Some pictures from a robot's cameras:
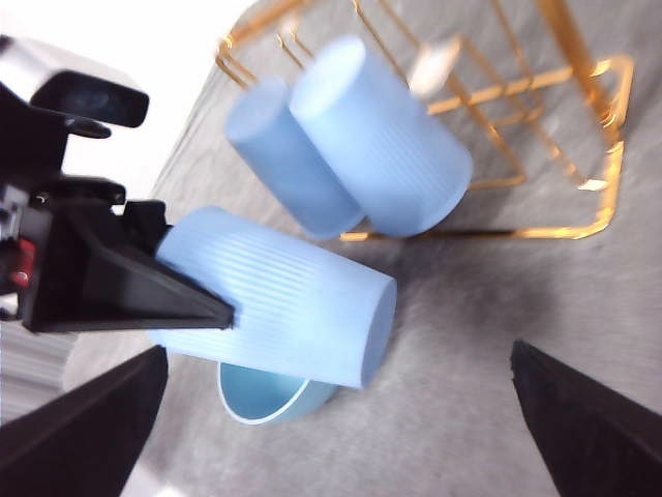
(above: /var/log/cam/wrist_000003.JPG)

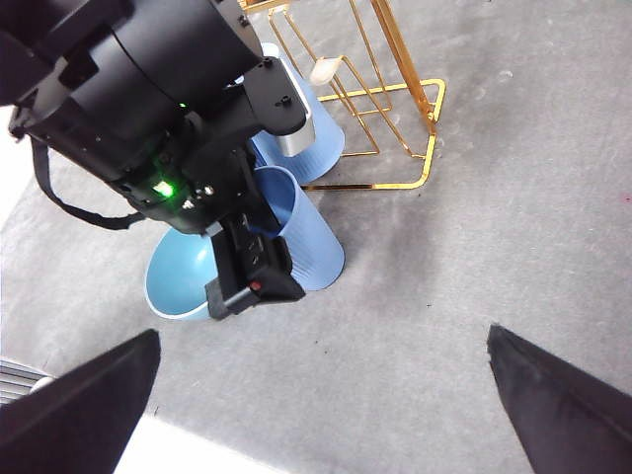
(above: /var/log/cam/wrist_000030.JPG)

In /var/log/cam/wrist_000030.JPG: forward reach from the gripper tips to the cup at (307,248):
21.9 cm.
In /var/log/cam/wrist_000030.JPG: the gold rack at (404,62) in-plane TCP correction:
Right 6.5 cm, up 7.2 cm.
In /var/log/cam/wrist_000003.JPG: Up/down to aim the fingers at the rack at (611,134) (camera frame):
Up.
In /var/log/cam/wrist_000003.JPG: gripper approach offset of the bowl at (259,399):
19.5 cm.
